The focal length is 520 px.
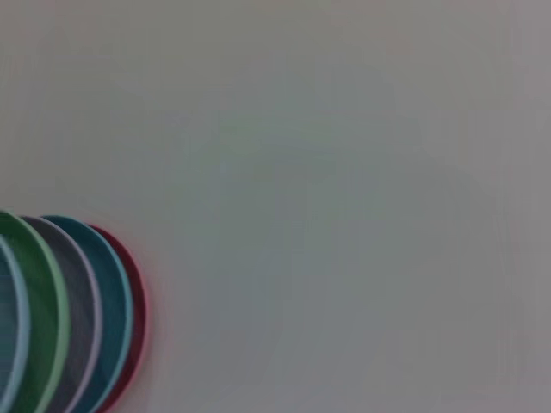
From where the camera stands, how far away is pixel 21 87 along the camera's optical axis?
0.58 metres

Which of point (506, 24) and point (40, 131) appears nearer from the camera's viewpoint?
point (506, 24)

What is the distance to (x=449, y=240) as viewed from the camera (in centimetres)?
42.0

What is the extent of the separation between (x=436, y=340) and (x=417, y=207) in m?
0.11

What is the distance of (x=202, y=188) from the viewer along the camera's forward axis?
1.628 feet

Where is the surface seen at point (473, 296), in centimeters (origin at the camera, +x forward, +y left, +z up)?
(40.8, -15.0, -6.9)

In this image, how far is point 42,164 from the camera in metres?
0.56

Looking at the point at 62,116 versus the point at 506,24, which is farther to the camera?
the point at 62,116

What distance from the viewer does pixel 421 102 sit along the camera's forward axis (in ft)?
1.46

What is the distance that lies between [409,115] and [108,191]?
0.30 meters

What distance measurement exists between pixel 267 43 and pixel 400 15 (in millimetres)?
124

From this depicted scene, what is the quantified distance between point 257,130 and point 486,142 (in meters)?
0.20

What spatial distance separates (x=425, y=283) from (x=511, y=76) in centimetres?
18.1

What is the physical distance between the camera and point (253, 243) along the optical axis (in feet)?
1.55

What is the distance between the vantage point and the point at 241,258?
473 mm

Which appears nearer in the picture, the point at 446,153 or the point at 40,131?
the point at 446,153

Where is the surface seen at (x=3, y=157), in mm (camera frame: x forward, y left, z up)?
(576, 304, 55)

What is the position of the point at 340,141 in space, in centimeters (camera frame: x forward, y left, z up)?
(46.1, -5.2, 5.9)

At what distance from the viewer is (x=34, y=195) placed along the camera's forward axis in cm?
55.5

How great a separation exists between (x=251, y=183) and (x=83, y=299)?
175 millimetres

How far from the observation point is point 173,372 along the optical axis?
18.80 inches
